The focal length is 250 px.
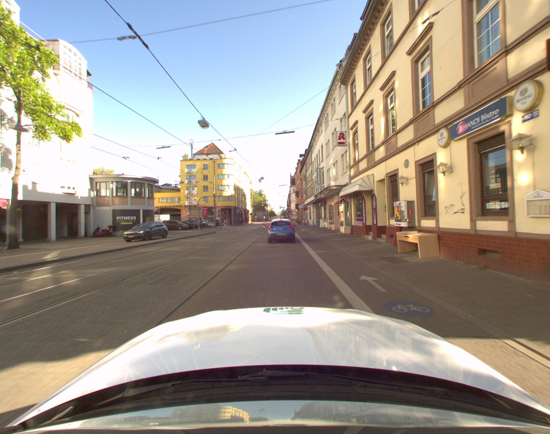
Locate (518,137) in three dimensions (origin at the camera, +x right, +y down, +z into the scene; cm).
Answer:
(498, -161, 499)

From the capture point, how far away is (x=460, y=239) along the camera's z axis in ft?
23.6

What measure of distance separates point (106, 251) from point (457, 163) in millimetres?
15985

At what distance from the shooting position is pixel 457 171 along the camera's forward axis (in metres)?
7.27

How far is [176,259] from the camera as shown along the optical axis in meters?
11.0

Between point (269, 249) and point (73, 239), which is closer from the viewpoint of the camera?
point (269, 249)

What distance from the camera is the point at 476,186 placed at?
6.65 m

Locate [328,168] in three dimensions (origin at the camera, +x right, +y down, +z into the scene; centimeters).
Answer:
(593, -531, 2746)

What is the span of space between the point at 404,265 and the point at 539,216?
3.17 m

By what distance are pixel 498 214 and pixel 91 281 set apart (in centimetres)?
1082

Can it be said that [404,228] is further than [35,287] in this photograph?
Yes

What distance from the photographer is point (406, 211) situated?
32.1 feet

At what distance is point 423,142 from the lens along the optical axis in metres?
8.97

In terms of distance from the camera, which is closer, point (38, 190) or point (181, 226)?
point (38, 190)

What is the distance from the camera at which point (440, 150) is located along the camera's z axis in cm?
803

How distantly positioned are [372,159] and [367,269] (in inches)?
352

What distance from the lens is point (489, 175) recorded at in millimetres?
7881

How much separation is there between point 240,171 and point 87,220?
5453 centimetres

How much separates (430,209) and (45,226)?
35335 millimetres

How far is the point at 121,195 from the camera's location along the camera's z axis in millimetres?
33104

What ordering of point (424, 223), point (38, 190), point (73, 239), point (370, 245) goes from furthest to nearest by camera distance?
1. point (73, 239)
2. point (38, 190)
3. point (370, 245)
4. point (424, 223)

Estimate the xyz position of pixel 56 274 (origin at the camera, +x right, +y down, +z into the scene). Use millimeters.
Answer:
(-7069, 1821, 8362)

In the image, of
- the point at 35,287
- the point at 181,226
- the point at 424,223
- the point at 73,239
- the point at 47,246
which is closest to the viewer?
the point at 35,287
